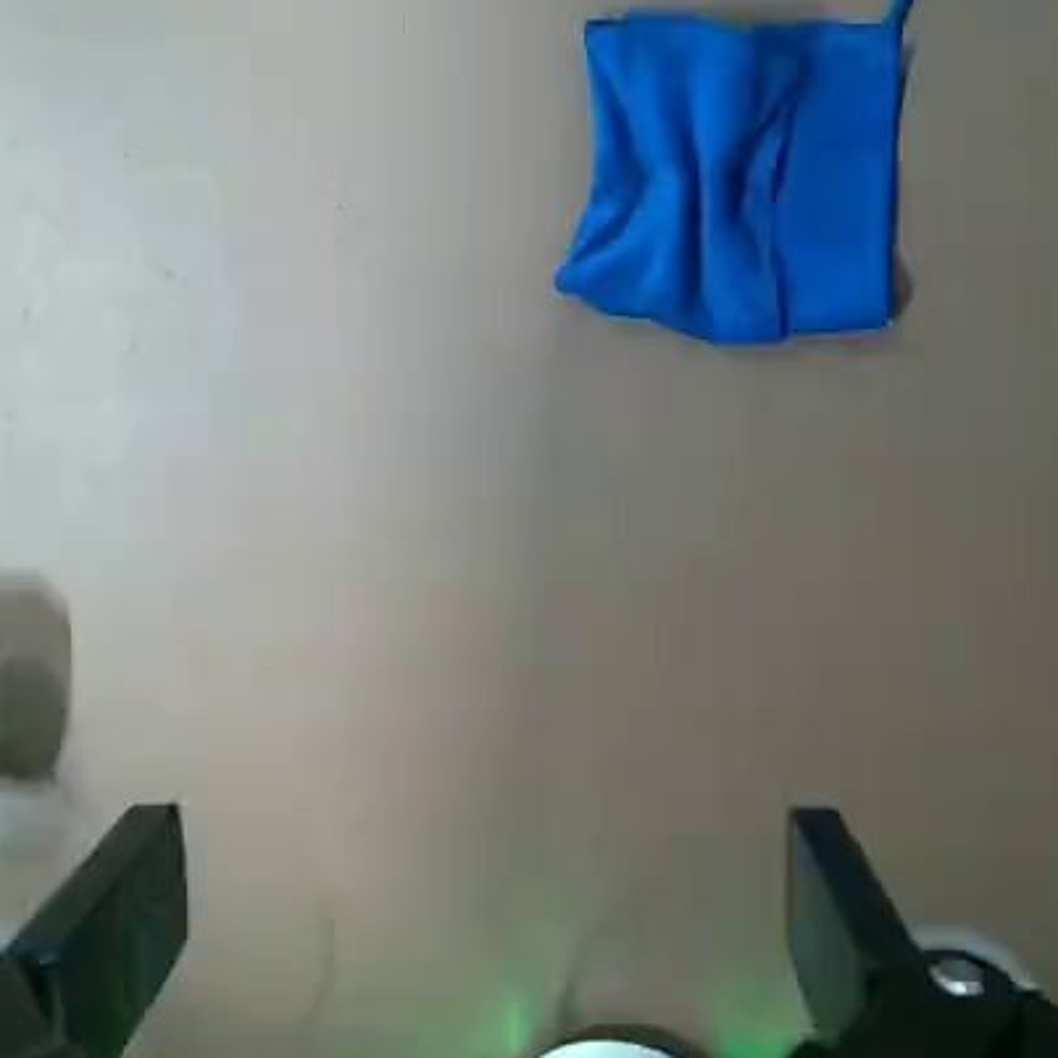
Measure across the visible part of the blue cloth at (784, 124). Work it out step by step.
Real size ≈ 14.4 cm
Opposite edges: (593, 107), (894, 135)
Size in pixels = √((894 - 593)² + (135 - 107)²) = 302 px
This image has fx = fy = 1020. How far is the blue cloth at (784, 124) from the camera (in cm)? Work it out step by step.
Depth = focal length · real size / size in pixels = 1020 · 14.4 / 302 = 48.6 cm
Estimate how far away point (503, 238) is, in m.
0.520
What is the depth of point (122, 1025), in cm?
11.7
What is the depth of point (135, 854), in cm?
12.2
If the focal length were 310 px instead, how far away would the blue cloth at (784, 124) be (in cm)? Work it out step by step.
Depth = focal length · real size / size in pixels = 310 · 14.4 / 302 = 14.8 cm
